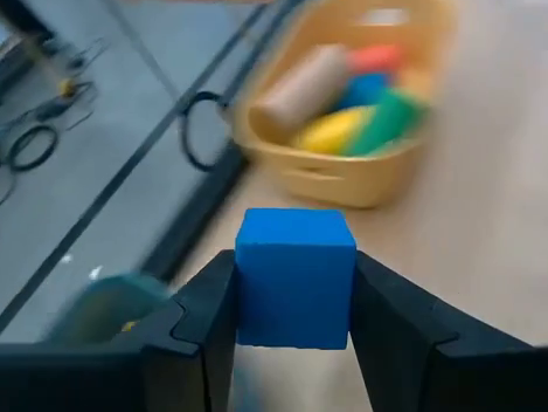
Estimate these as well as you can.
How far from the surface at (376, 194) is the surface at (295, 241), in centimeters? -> 14.6 centimeters
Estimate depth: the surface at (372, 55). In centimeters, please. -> 27.7 centimeters
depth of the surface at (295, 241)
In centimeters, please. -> 9.3 centimeters
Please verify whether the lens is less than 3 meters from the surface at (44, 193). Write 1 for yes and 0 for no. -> 1
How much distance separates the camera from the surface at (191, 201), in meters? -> 0.255 meters
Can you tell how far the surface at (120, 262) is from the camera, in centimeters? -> 126.7 centimeters
